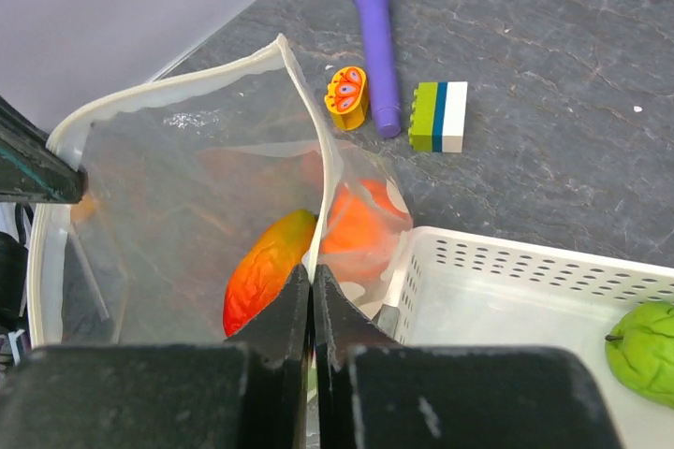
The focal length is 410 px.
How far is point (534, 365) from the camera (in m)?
0.03
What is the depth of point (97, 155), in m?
0.18
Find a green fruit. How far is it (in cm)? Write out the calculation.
Position in the image: (661, 339)
Edge pixels: (660, 302), (660, 403)
Apparent size = 403 - 302 = 101 px
True size ≈ 6.5 cm
Distance = focal length * true size / apparent size = 410 * 6.5 / 101 = 26.4 cm
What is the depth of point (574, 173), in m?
0.37
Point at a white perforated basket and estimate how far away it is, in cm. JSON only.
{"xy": [485, 290], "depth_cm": 35.3}
